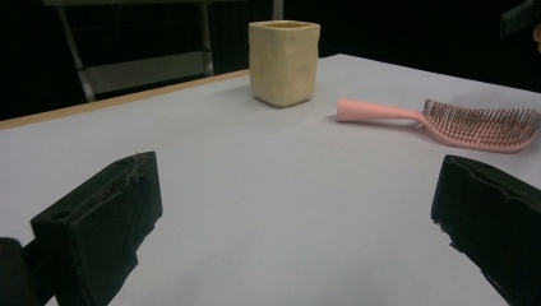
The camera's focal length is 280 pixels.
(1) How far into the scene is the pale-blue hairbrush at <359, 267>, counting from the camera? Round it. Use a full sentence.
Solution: I'd need a view that shows the pale-blue hairbrush, and this one doesn't.
(2) Locate the cup and estimate the distance from the camera (millimetres).
Solution: <285, 60>, 370 mm
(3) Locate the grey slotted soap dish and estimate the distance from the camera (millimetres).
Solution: I can't answer that: there isn't a grey slotted soap dish in the photo.
(4) Give the pixel coordinates of the hairbrush.
Solution: <445, 119>
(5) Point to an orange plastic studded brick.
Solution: I don't see the orange plastic studded brick anywhere in the frame.
